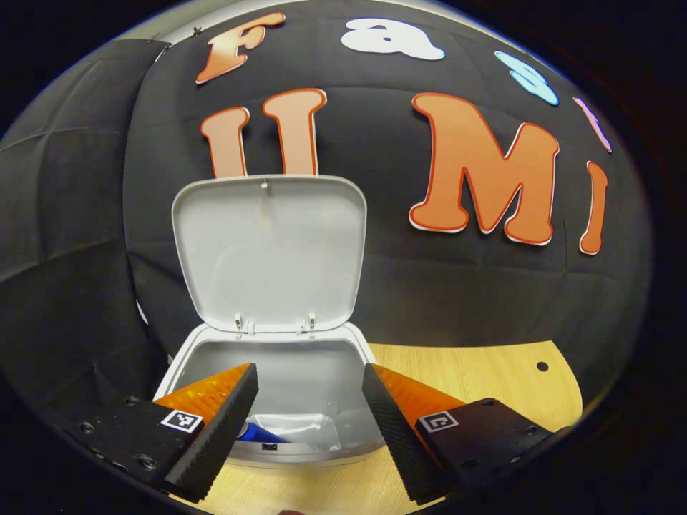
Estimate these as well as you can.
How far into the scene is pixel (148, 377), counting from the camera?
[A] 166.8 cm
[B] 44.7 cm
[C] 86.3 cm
[B] 44.7 cm
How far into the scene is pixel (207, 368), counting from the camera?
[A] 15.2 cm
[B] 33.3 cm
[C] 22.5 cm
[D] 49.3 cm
[C] 22.5 cm
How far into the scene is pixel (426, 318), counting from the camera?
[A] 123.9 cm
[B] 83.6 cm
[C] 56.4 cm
[C] 56.4 cm
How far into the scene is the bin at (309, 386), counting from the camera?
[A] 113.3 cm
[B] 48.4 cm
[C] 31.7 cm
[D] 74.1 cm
[C] 31.7 cm
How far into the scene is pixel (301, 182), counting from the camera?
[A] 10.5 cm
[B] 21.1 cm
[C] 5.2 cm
[B] 21.1 cm
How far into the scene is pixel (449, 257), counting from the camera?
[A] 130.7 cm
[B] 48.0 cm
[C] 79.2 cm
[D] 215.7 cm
[B] 48.0 cm
